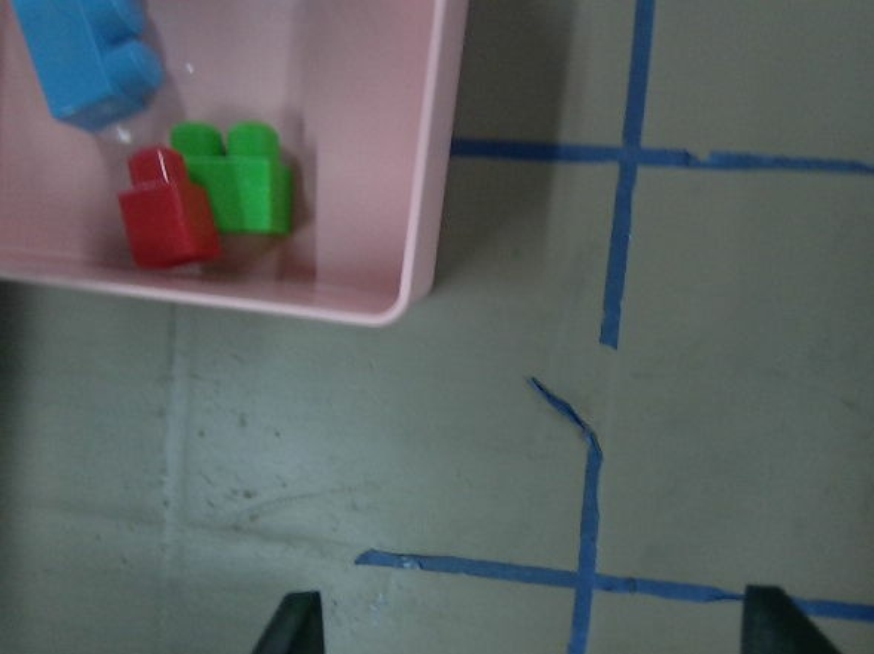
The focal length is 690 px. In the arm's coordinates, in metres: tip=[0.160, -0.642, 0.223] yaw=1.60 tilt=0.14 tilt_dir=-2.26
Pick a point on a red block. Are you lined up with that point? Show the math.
Red block: pixel (168, 224)
Where the gripper would land: (545, 451)
Offset right in the picture ≈ -0.180 m
Offset up in the picture ≈ 0.121 m
Picture right, in the arm's axes = (cos(yaw), sin(yaw)) = (cos(1.60), sin(1.60)) = (-0.029, 1.000)
Picture up, in the arm's axes = (-sin(yaw), cos(yaw)) = (-1.000, -0.029)
Move = offset right × picture right + offset up × picture up = -0.180 × (-0.029, 1.000) + 0.121 × (-1.000, -0.029) = (-0.116, -0.184) m
Goal = tip + move = (0.160, -0.642) + (-0.116, -0.184) = (0.044, -0.826) m
Distance to move = √((-0.116)² + (-0.184)²) = 0.218 m
Lined up (within 0.02 m)? 0.218 ≥ 0.02, so no
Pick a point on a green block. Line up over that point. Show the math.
Green block: pixel (245, 180)
Where the gripper would land: (545, 451)
Offset right in the picture ≈ -0.151 m
Offset up in the picture ≈ 0.147 m
Picture right, in the arm's axes = (cos(yaw), sin(yaw)) = (cos(1.60), sin(1.60)) = (-0.029, 1.000)
Picture up, in the arm's axes = (-sin(yaw), cos(yaw)) = (-1.000, -0.029)
Move = offset right × picture right + offset up × picture up = -0.151 × (-0.029, 1.000) + 0.147 × (-1.000, -0.029) = (-0.143, -0.155) m
Goal = tip + move = (0.160, -0.642) + (-0.143, -0.155) = (0.017, -0.797) m
Distance to move = √((-0.143)² + (-0.155)²) = 0.211 m
Already lined up (within 0.02 m)? 0.211 ≥ 0.02, so no
